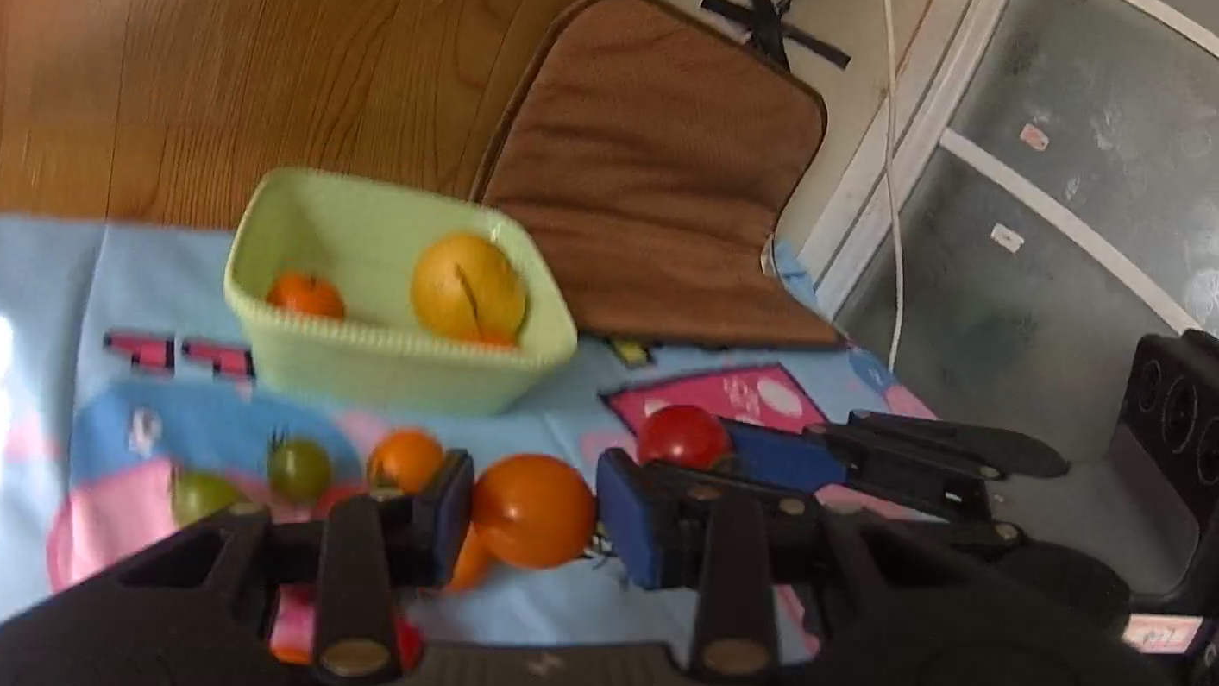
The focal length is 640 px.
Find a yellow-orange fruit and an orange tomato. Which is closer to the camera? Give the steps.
Yellow-orange fruit: pixel (469, 283), depth ≈ 32.8 cm
Orange tomato: pixel (536, 510), depth ≈ 13.8 cm
Compare the depths: 13.8 < 32.8
Closer to the camera: orange tomato
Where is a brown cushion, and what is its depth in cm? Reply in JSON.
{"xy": [659, 171], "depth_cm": 56.8}
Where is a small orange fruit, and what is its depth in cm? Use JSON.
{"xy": [305, 296], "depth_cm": 29.6}
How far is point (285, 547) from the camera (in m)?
0.091
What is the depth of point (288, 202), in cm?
37.2
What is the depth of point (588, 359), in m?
0.413
